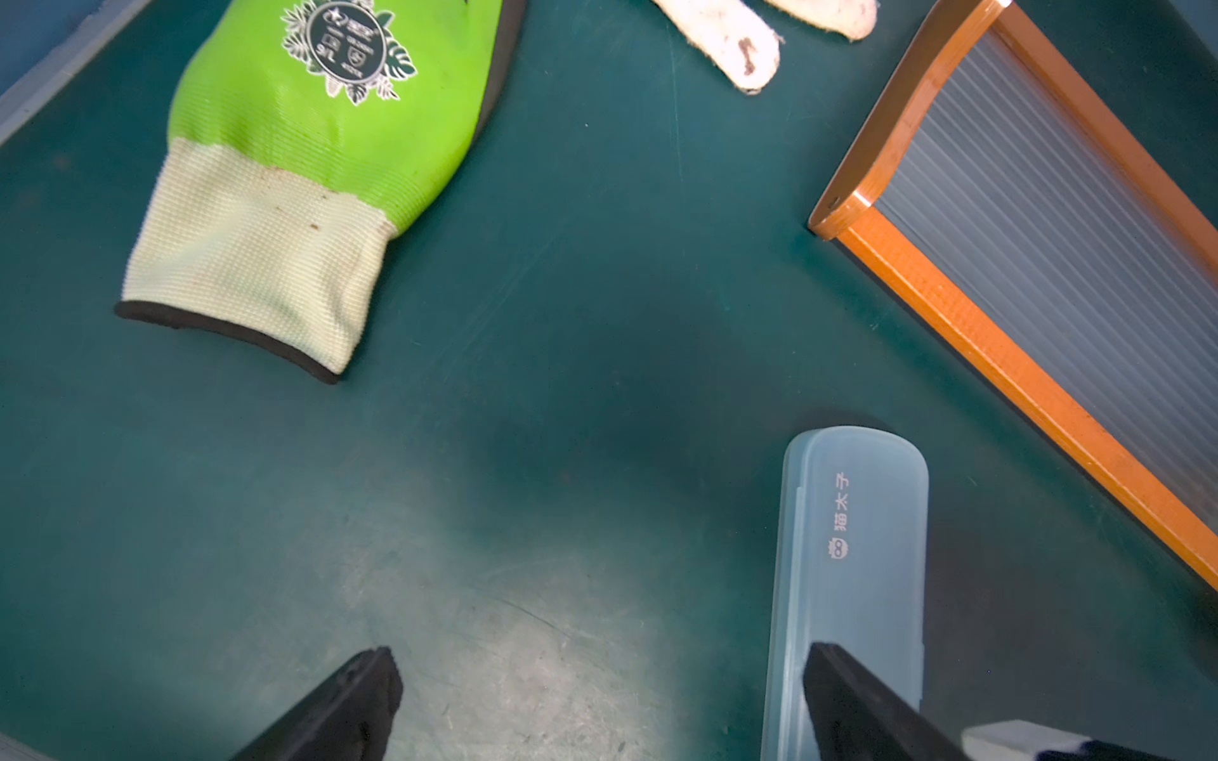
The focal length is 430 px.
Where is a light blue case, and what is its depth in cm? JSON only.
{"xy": [856, 482], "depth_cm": 20.2}
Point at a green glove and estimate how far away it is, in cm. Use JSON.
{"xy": [332, 101], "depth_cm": 16.5}
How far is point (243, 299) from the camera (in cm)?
15.2
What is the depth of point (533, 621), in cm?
18.2
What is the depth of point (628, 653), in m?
0.190
